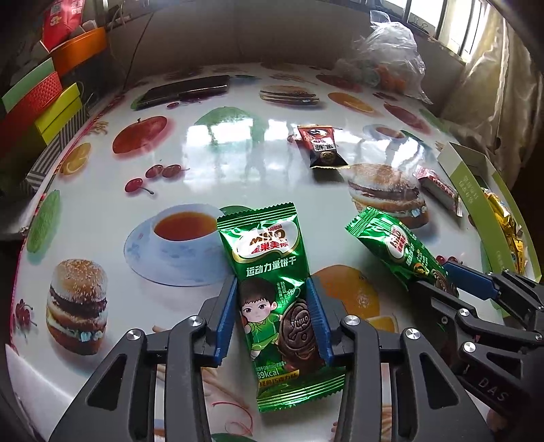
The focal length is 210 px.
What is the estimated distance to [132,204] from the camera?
0.158 m

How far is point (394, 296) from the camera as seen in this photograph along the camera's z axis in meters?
0.127

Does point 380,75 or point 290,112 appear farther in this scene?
point 380,75

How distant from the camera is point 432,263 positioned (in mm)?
117

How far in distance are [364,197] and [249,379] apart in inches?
6.63

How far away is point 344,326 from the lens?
7.3cm

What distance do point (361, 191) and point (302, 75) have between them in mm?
323

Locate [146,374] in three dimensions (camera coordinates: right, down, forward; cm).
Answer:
(-4.6, 5.4, 5.3)

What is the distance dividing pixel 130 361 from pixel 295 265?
0.322 ft

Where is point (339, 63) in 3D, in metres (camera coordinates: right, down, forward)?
(0.152, -0.364, 0.337)

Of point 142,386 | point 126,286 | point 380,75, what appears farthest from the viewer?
point 380,75

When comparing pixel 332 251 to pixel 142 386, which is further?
pixel 332 251

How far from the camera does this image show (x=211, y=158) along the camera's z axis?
189 millimetres

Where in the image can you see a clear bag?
[384, 58]

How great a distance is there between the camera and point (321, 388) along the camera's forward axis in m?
0.087

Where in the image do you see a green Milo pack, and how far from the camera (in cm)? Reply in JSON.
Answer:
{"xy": [272, 289], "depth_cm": 11.3}

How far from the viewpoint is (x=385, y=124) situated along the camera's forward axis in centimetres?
25.4

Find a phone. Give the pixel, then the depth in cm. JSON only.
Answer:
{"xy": [185, 92], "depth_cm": 26.5}

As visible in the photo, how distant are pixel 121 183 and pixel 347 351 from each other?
0.228m

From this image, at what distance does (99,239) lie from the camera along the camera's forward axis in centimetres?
13.8
